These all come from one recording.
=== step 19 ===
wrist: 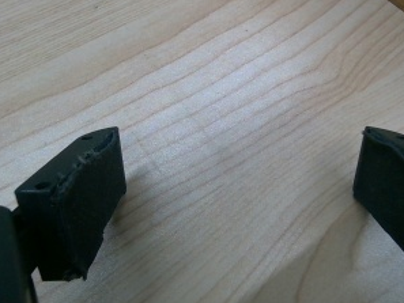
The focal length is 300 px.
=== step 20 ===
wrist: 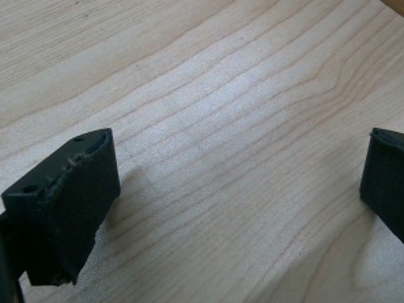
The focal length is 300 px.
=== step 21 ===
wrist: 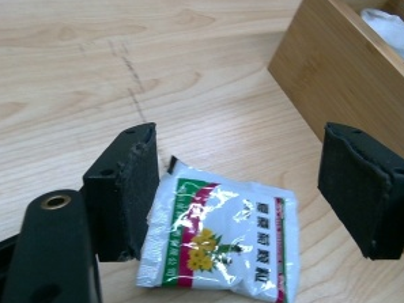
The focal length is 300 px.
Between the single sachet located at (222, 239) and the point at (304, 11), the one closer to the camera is the single sachet located at (222, 239).
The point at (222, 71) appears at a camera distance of 23 centimeters.
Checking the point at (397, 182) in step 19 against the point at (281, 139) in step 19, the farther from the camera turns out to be the point at (281, 139) in step 19.
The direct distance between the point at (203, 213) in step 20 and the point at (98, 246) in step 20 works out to 3 centimeters.
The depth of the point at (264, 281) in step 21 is 14 centimeters.
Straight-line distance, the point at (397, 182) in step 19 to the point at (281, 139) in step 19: 4 centimeters.
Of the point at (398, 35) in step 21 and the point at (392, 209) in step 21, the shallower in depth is the point at (392, 209) in step 21.
